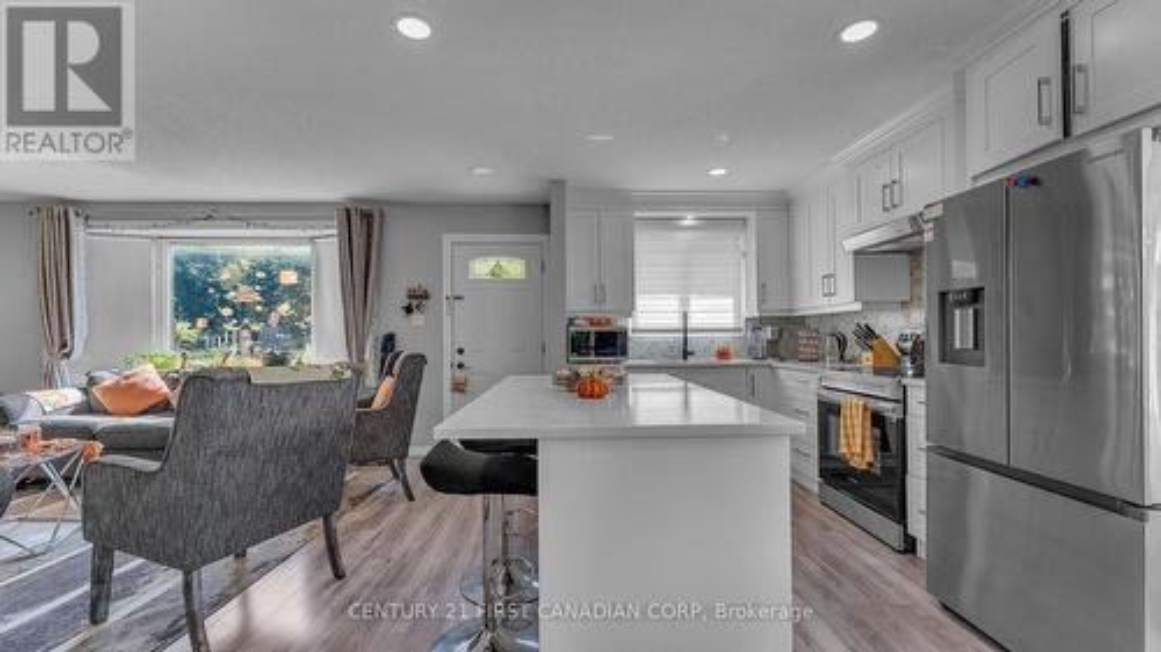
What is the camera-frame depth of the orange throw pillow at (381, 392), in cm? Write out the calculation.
Edges: (392, 375), (375, 409)
Real span across the view ≈ 26.5 cm
Apparent span = √((392 − 375)² + (409 − 375)²) = 38 px
Focal length ≈ 570 px
Depth = focal length × real span ÷ apparent span = 570 × 26.5 ÷ 38 = 397.5 cm
